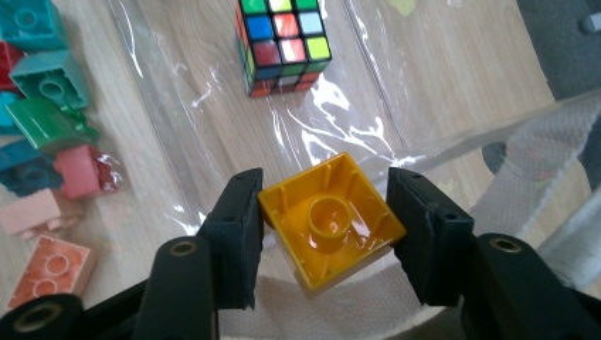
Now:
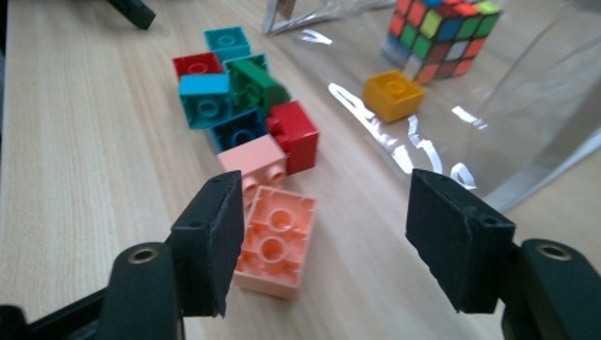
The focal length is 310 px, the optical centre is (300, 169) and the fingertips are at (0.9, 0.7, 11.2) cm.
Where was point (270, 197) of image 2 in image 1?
[48, 245]
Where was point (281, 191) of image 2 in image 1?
[58, 242]
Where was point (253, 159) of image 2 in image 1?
[30, 216]
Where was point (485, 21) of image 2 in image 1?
[310, 65]
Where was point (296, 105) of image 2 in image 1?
[83, 154]
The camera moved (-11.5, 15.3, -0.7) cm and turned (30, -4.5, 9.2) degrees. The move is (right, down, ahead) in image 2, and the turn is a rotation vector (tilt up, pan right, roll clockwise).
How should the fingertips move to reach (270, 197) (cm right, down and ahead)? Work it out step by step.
In image 1: (48, 245)
Lens distortion: small
With the camera's turn undone = (48, 245) rotated by (-30, 4.5, -9.2) degrees = (36, 509)
Shift in y = 509 - 197 = 312 px
Pixels from centre = 509 - 169 = 340 px
Depth = (focal length × move down - pixels from centre × move ahead) / shift = (310 × 15.3 - 340 × (-0.7)) / 312 = (4743 - (-238)) / 312 = 4981 / 312 = 16.0 cm
Right of the camera = (x - centre x) × depth / focal length = (270 - 300) × 16.0 / 310 = -1.5 cm
Down from the camera = (y - centre y) × depth / focal length = (197 - 169) × 16.0 / 310 = 1.4 cm
From the fingertips = (right, down, depth) - fingertips = (-1.5, 1.4, 16.0) - (0.9, 0.7, 11.2) = (-2.4, 0.7, 4.8) cm
Would closing now pinch that exact spot? no
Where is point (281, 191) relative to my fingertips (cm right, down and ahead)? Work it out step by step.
In image 1: (58, 242)
Lens distortion: small
With the camera's turn undone = (58, 242) rotated by (-30, 4.5, -9.2) degrees = (50, 501)
Shift in y = 501 - 191 = 310 px
Pixels from centre = 501 - 169 = 332 px
Depth = (focal length × move down - pixels from centre × move ahead) / shift = (310 × 15.3 - 332 × (-0.7)) / 310 = (4743 - (-232.4)) / 310 = 4975.4 / 310 = 16.0 cm
Right of the camera = (x - centre x) × depth / focal length = (281 - 300) × 16.0 / 310 = -1.0 cm
Down from the camera = (y - centre y) × depth / focal length = (191 - 169) × 16.0 / 310 = 1.1 cm
From the fingertips = (right, down, depth) - fingertips = (-1.0, 1.1, 16.0) - (0.9, 0.7, 11.2) = (-1.9, 0.4, 4.8) cm
Would closing now pinch that exact spot? no
